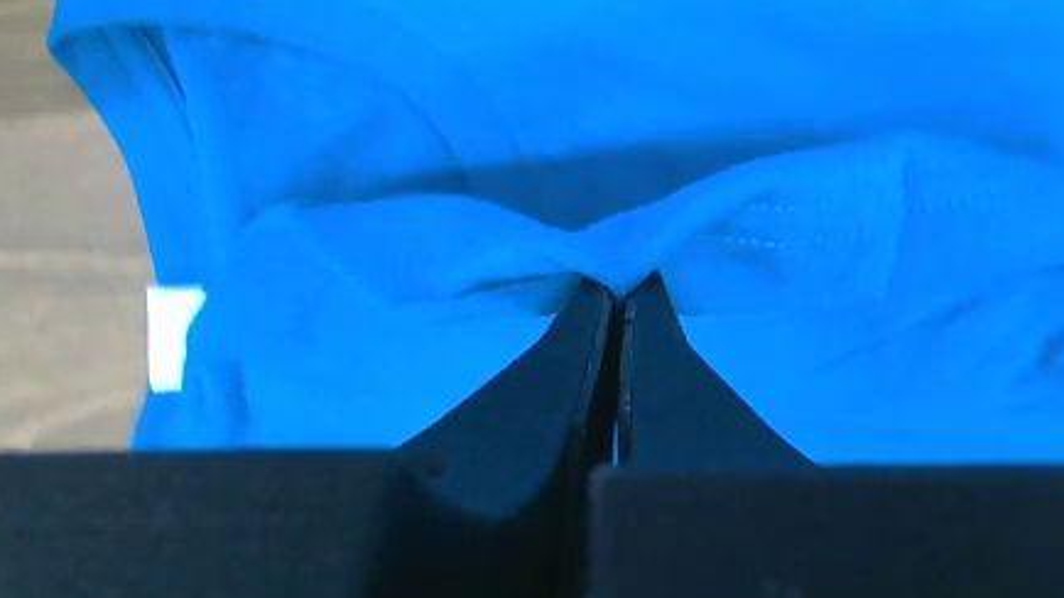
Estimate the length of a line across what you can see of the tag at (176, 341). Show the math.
Physical span ≈ 2.7 cm
Edge pixels: (176, 287), (176, 390)
Span in the image = 390 − 287 = 103 px
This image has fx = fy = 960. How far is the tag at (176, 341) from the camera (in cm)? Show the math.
Depth = focal length × physical span ÷ span in the image = 960 × 2.7 ÷ 103 = 25.2 cm
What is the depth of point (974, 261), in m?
0.229
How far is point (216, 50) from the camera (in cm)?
24.3
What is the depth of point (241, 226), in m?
0.245
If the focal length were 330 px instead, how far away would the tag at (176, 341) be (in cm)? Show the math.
Depth = focal length × physical span ÷ span in the image = 330 × 2.7 ÷ 103 = 8.7 cm
